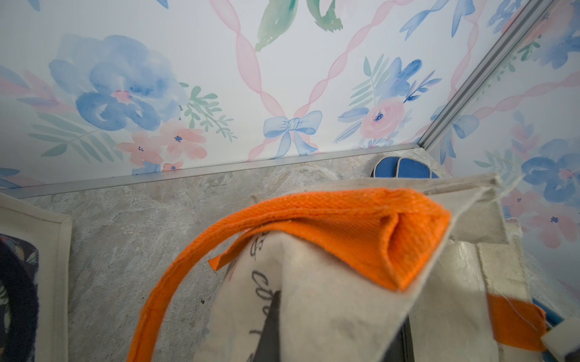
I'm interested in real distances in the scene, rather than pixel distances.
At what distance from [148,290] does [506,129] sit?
83.3 cm

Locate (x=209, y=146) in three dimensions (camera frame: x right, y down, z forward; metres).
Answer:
(-0.157, -0.073, 0.416)

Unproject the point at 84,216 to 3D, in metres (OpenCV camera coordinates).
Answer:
(-0.319, 0.047, 0.322)

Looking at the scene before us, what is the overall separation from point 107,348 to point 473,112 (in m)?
0.89

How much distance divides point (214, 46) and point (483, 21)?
56.7cm

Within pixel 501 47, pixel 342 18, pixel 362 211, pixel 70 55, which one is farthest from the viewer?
pixel 501 47

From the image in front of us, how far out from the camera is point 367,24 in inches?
14.10

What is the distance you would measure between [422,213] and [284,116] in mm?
392

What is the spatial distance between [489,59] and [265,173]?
2.016ft

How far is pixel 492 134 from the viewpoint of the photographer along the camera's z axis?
54.2cm

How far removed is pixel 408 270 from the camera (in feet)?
0.21

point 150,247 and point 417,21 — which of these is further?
point 417,21

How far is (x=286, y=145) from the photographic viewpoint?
19.26 inches

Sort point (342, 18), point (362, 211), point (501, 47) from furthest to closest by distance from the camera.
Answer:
point (501, 47)
point (342, 18)
point (362, 211)

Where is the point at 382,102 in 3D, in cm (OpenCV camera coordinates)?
(23.9, -19.1, 50.1)

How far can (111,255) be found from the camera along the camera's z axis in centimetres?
29.6

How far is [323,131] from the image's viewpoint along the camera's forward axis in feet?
1.64

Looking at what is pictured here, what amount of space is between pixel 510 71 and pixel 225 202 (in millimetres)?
732

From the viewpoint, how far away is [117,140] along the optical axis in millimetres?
345

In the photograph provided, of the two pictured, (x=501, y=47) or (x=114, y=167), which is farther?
(x=501, y=47)

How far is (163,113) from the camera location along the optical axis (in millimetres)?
341

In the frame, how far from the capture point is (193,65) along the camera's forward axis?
0.31m

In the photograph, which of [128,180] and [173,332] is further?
[128,180]
